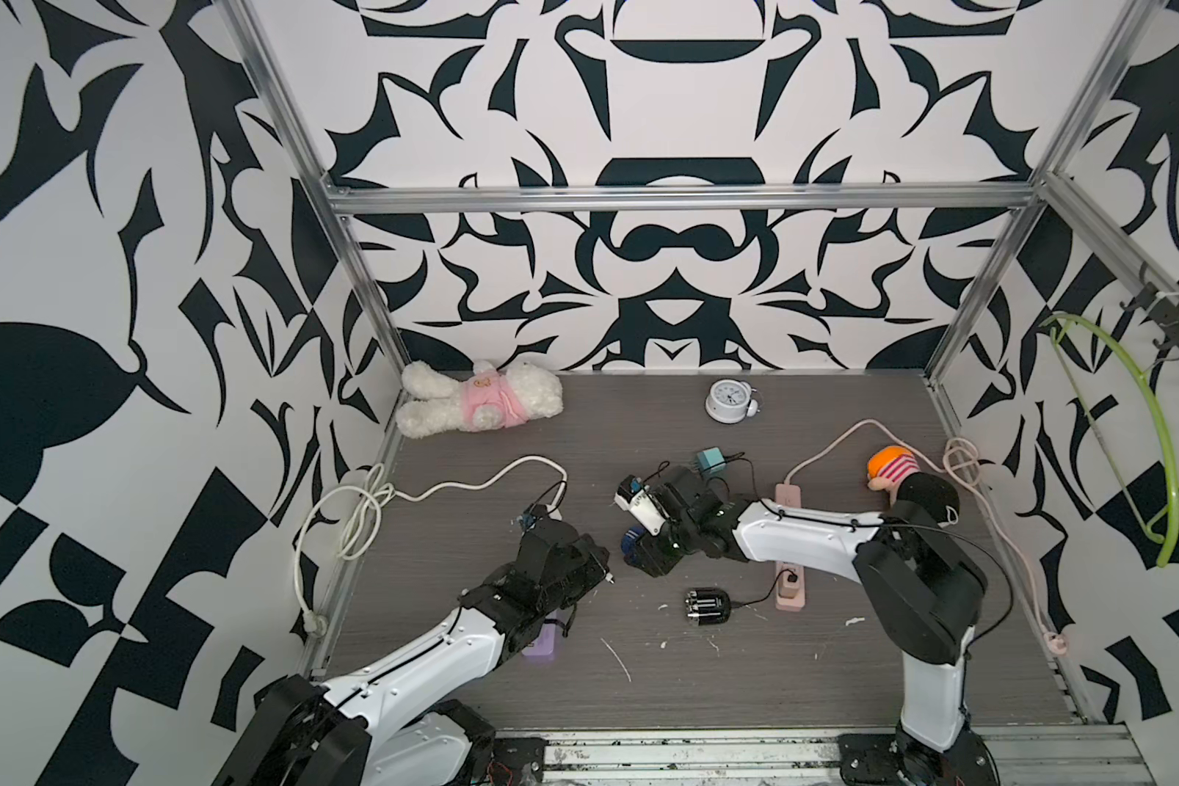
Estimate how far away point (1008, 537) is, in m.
1.030
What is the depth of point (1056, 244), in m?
0.880
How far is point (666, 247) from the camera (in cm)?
103.9
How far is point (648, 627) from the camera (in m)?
0.872
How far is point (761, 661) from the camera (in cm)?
85.2
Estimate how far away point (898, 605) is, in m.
0.494
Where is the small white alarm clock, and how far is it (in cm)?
(727, 400), 112.6 cm
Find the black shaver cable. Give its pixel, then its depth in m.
(792, 577), 0.843 m
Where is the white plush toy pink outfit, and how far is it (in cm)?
(434, 404), 103.3 cm
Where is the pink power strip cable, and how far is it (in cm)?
(961, 457), 113.3 cm
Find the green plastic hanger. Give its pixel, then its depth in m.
(1055, 336), 0.888 m
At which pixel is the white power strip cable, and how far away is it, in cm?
(313, 622), 89.1 cm
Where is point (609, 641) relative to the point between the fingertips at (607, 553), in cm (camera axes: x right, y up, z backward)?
0.4, -13.4, 0.5
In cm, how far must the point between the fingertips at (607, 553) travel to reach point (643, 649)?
15.6
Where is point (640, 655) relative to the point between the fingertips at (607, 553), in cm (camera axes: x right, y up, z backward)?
5.2, -15.3, 1.5
